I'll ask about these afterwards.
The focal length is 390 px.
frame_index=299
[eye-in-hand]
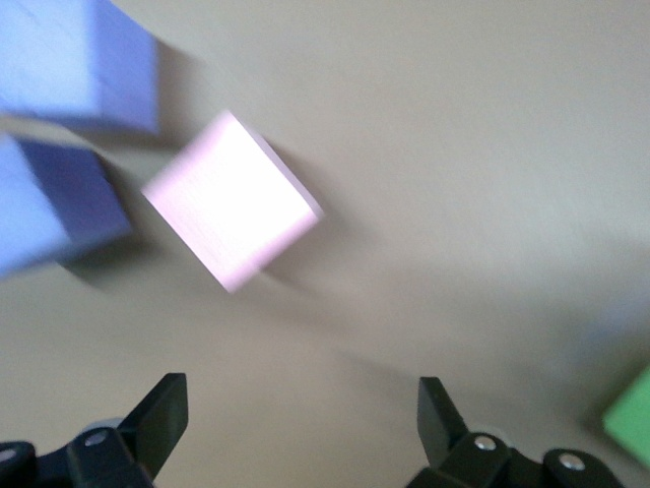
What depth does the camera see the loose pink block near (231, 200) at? 190 mm.
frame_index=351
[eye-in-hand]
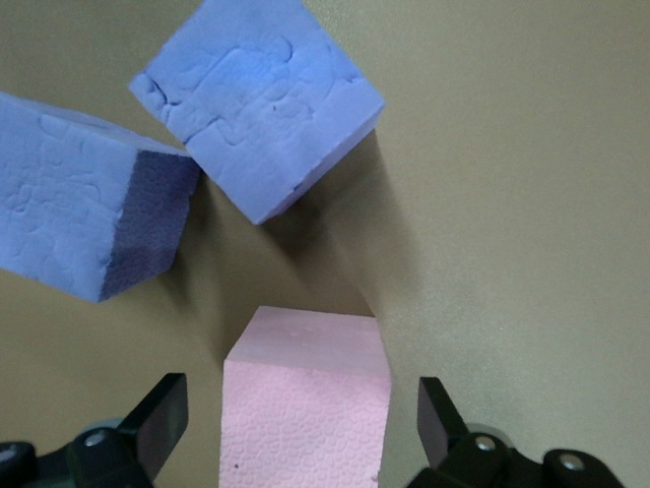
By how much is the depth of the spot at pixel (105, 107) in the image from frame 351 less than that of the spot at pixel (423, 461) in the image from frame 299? 84 mm.
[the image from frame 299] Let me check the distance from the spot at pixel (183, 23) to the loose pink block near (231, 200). 133 mm.
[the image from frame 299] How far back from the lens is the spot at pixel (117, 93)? 207 mm.
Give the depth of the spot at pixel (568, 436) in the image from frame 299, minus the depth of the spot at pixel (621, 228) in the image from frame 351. 79 mm.
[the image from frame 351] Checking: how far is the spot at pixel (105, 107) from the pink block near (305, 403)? 163 mm.
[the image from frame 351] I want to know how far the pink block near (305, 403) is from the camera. 139 mm.
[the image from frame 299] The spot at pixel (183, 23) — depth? 240 mm.
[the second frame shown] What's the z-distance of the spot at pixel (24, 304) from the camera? 206 mm.
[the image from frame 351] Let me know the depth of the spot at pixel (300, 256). 194 mm.
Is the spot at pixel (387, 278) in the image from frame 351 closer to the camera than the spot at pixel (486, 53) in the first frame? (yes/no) Yes.
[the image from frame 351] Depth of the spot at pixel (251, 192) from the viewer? 130 mm.
